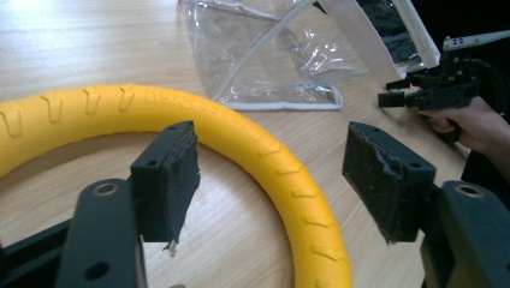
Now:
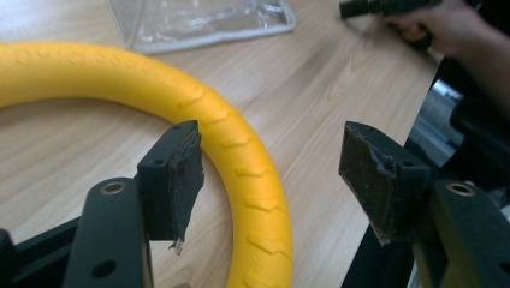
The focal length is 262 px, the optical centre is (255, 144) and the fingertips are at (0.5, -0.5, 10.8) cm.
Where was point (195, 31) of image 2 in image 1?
[263, 97]
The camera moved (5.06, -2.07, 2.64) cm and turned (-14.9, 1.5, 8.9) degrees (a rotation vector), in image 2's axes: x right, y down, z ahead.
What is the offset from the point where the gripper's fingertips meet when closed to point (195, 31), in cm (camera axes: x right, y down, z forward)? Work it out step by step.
Same point in image 1: (263, 97)
Lens distortion: small
Corrected for the turn = (263, 97) rotated by (14.9, -1.5, -8.9) degrees = (243, 22)
Shift in x = 243 - 195 = 48 px
Pixels from centre = 243 - 255 = -12 px
Depth = (focal length * move right - pixels from centre * move ahead) / shift = (262 * 5.06 - (-12) * 2.64) / 48 = (1325.72 - (-31.68)) / 48 = 1357.4 / 48 = 28.3 cm
Right of the camera = (x - centre x) * depth / focal length = (195 - 255) * 28.3 / 262 = -6.5 cm
Down from the camera = (y - centre y) * depth / focal length = (31 - 144) * 28.3 / 262 = -12.2 cm
Offset = (right, down, depth) - fingertips = (-6.5, -12.2, 28.3) - (0.5, -0.5, 10.8) = (-7.0, -11.7, 17.5) cm
Between the fingers? no
